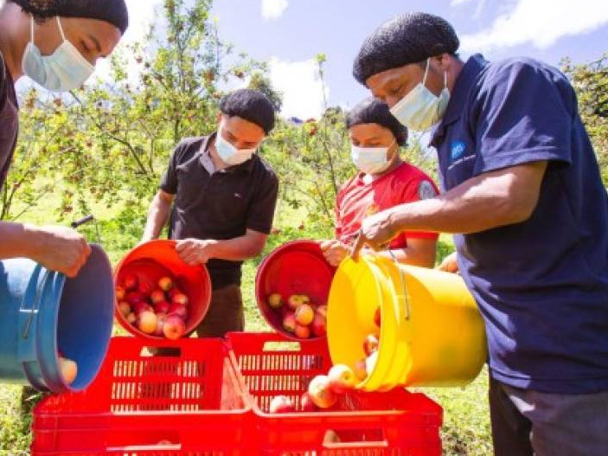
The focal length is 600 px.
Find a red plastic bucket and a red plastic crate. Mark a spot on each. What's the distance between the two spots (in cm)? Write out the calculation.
Red plastic bucket: at (160, 267), depth ≈ 191.1 cm
Red plastic crate: at (146, 424), depth ≈ 105.2 cm
Offset across the image ≈ 20.3 cm
Depth offset = 191.1 - 105.2 = 85.9 cm
Total distance = √(offset across the image² + depth offset²) = √(20.3² + 85.9²) = 88.3 cm
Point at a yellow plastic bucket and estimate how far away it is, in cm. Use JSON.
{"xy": [407, 324], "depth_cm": 111.2}
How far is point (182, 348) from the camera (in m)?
1.514
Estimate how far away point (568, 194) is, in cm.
103.3
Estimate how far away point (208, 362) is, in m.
1.536
